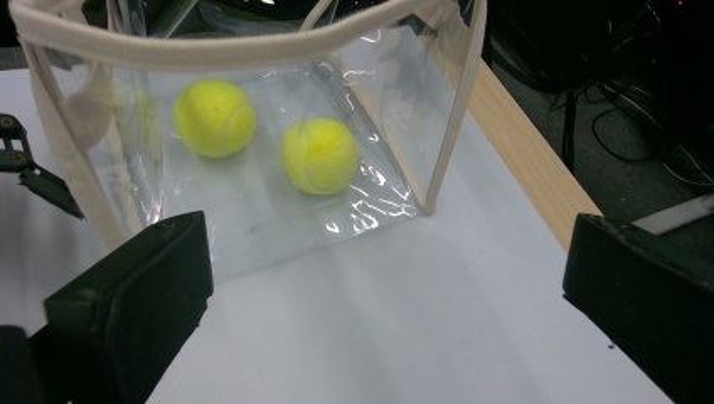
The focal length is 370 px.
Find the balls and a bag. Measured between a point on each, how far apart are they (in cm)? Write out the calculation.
Balls: pixel (214, 118), depth ≈ 30.0 cm
Bag: pixel (253, 209), depth ≈ 32.1 cm
Gap across the image ≈ 8.0 cm
Depth gap = 32.1 − 30.0 = 2.1 cm
Distance = √(gap across the image² + depth gap²) = √(8.0² + 2.1²) = 8.3 cm
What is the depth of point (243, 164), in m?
0.34
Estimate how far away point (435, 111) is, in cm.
29.5
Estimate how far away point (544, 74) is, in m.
1.48
